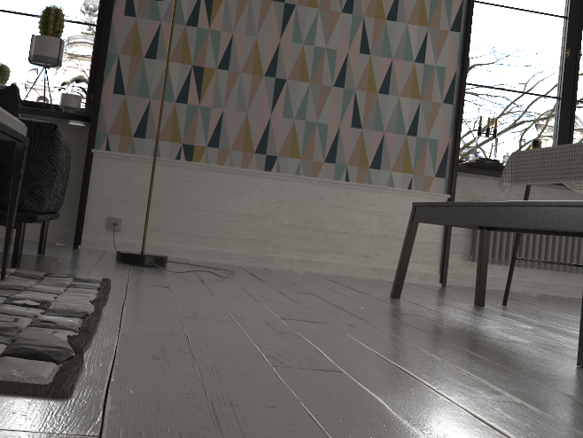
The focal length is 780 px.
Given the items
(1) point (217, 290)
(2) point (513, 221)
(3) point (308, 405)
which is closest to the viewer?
(3) point (308, 405)

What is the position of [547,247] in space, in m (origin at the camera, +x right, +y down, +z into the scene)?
(1.79, 0.20, 5.51)

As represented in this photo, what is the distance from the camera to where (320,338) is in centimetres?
212

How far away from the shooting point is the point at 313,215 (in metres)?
4.97

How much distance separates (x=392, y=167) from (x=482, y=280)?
1.46 metres

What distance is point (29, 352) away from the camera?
1.34 meters

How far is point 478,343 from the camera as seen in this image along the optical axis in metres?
2.40

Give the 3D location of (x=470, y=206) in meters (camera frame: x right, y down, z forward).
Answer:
(0.69, -0.05, 3.03)

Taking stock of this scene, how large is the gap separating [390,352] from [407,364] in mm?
169

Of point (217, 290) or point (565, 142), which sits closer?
point (217, 290)

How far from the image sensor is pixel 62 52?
4.67m

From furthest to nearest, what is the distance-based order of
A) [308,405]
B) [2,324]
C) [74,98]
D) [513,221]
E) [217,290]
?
[74,98] > [217,290] > [513,221] > [2,324] > [308,405]

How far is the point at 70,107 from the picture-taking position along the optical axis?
15.2ft

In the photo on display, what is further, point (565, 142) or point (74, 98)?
point (565, 142)

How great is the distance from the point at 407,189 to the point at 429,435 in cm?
393

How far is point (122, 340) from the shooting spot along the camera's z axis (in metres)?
1.74

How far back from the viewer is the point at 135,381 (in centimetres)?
135

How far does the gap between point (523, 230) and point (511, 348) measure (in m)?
1.12

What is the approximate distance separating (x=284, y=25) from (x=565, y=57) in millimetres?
2079

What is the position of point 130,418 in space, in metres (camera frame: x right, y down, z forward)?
(-0.22, 0.27, 1.11)

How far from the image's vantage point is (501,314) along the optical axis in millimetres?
3521

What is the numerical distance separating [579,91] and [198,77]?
37851 mm

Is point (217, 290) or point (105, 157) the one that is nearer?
point (217, 290)
